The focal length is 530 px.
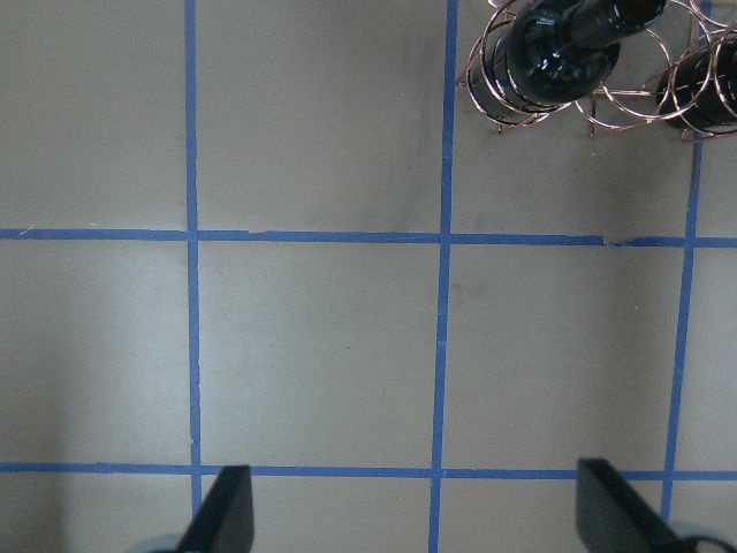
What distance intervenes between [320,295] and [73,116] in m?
0.289

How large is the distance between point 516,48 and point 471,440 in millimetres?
372

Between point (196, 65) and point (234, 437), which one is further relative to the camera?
point (234, 437)

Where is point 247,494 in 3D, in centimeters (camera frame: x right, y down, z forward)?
(-3.4, 5.8, 13.9)

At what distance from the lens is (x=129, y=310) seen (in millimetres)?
524

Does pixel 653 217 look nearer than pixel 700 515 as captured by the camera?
Yes

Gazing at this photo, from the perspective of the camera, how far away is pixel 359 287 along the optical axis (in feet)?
1.713

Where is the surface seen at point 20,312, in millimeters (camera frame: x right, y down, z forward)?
(-352, 39, 524)

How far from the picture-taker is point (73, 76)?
49.8 cm

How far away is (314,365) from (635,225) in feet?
1.122

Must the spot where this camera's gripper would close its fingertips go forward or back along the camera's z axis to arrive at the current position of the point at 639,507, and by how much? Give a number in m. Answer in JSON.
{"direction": "back", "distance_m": 0.043}

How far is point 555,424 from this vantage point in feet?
1.768

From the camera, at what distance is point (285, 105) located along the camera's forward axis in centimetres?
50.2

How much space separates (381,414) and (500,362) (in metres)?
0.130

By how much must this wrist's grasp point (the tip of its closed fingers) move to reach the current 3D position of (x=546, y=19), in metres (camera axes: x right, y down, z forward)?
(0.095, -0.218, 0.170)

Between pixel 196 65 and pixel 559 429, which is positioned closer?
pixel 196 65

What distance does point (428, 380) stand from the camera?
1.750 ft

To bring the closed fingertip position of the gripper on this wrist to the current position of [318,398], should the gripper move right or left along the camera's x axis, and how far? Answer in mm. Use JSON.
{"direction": "left", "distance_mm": 68}

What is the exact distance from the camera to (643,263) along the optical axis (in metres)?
0.520

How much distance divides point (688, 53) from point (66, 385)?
25.70 inches

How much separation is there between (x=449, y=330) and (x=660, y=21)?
0.350 meters

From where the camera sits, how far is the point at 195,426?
53.8cm

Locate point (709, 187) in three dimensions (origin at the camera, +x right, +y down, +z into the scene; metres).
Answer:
(0.323, -0.083, 0.511)

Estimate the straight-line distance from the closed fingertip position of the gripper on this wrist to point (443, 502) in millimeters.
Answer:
431

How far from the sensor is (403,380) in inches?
21.00
